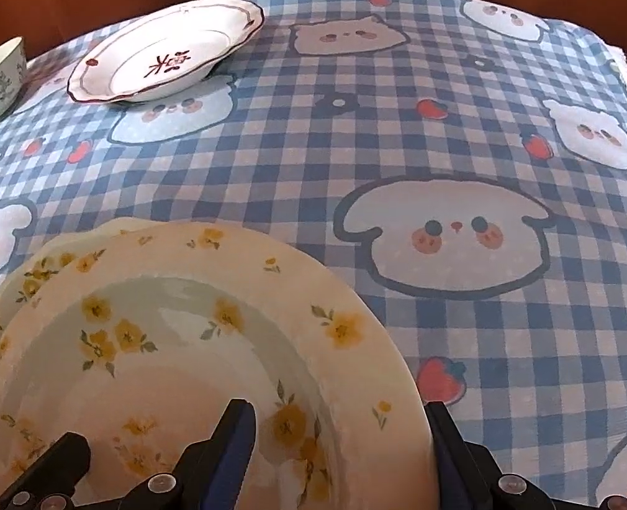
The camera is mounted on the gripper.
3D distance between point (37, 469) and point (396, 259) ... 0.182m
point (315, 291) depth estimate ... 0.124m
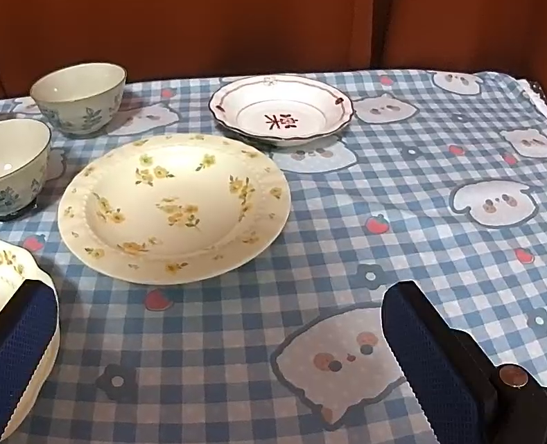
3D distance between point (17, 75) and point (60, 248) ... 0.392m
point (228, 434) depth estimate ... 0.247m
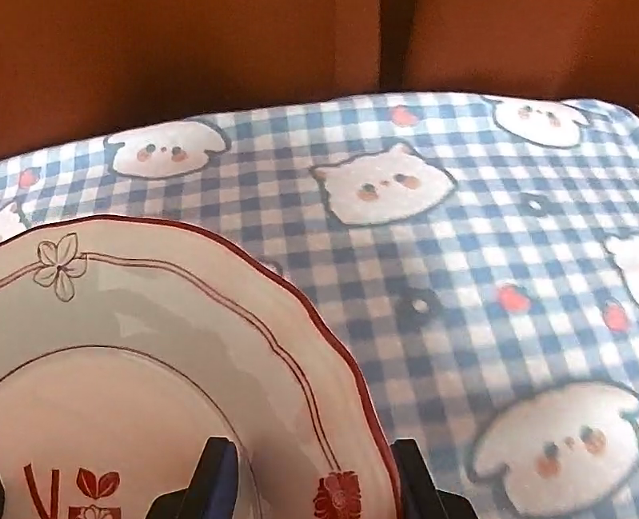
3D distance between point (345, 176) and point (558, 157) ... 0.199m
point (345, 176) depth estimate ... 0.376m
